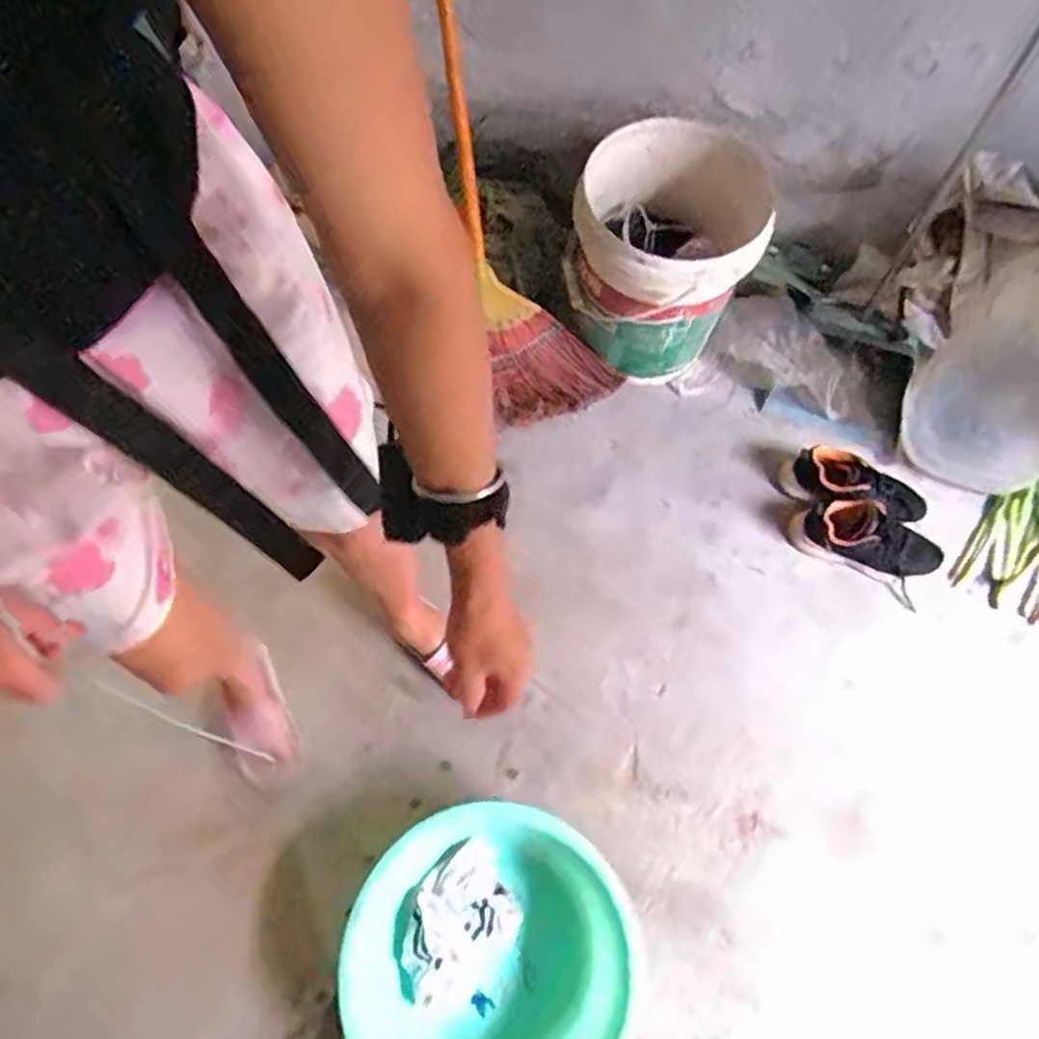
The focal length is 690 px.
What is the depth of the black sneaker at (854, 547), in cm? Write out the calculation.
Opposite edges: (804, 507), (931, 574)
Actual span across the line of sight ≈ 24.7 cm
Span in the image = √((931 - 804)² + (574 - 507)²) = 144 px
Depth = focal length · actual span / span in the image = 690 · 24.7 / 144 = 118.4 cm
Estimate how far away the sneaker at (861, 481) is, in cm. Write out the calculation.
Opposite edges: (776, 472), (925, 502)
Actual span across the line of sight ≈ 27.2 cm
Span in the image = √((925 - 776)² + (502 - 472)²) = 152 px
Depth = focal length · actual span / span in the image = 690 · 27.2 / 152 = 123.5 cm
